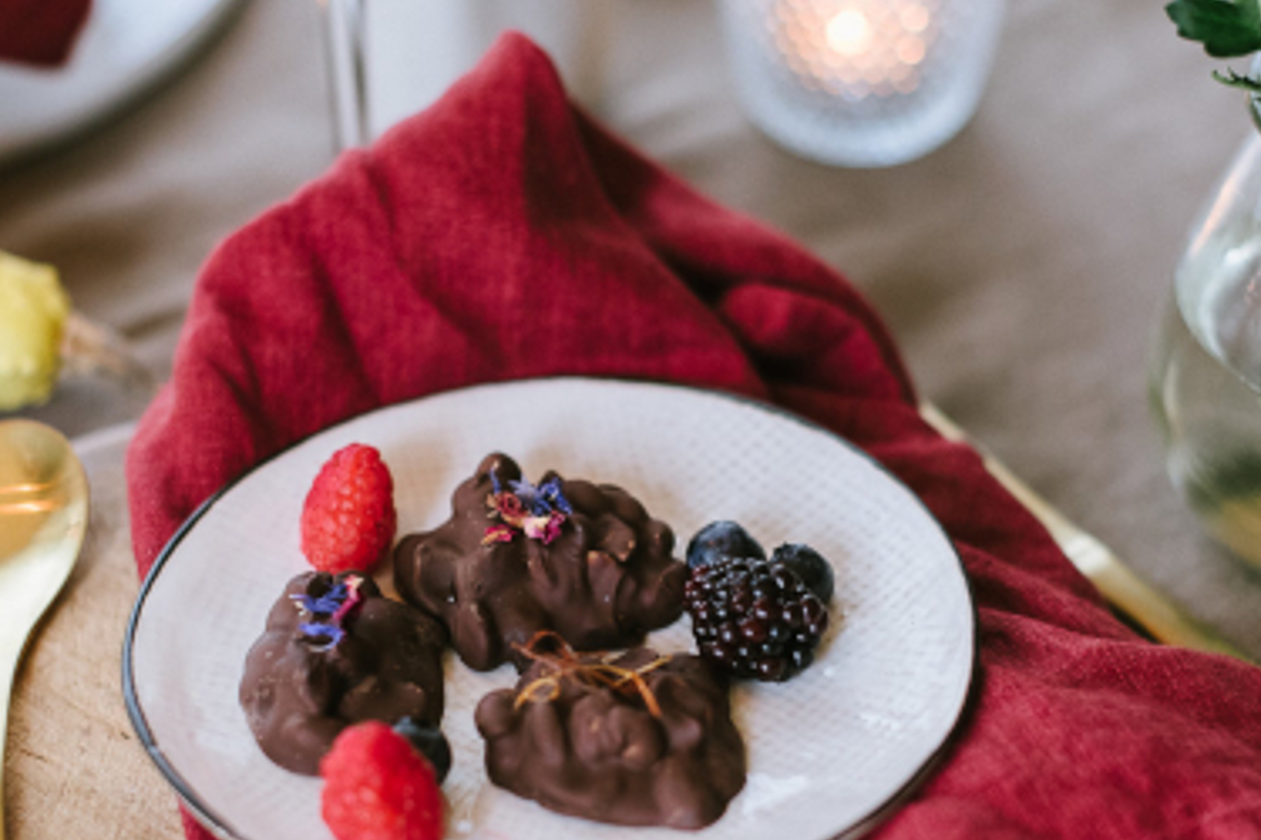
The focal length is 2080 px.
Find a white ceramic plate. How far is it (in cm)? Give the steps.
Position in the image: (495, 831)
Opposite edges: (126, 690), (966, 630)
Span in pixels = sqrt((966 - 126)^2 + (690 - 630)^2) = 842 px
Real span ≈ 15.7 cm
Distance from the camera = focal length * real span / span in pixels = 2080 * 15.7 / 842 = 38.8 cm
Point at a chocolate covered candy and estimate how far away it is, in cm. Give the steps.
Position in the image: (543, 566)
Opposite edges: (395, 562), (684, 569)
Span in pixels = sqrt((684 - 395)^2 + (569 - 562)^2) = 289 px
Real span ≈ 5.5 cm
Distance from the camera = focal length * real span / span in pixels = 2080 * 5.5 / 289 = 39.6 cm
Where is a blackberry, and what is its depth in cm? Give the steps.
Position in the image: (754, 619)
Opposite edges: (691, 582), (815, 653)
Span in pixels = sqrt((815 - 691)^2 + (653 - 582)^2) = 143 px
Real span ≈ 2.6 cm
Distance from the camera = focal length * real span / span in pixels = 2080 * 2.6 / 143 = 37.8 cm
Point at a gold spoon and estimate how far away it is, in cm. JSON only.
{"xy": [5, 596], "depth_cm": 42.8}
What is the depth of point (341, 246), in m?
0.461
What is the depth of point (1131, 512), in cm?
48.5
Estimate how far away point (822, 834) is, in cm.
35.1
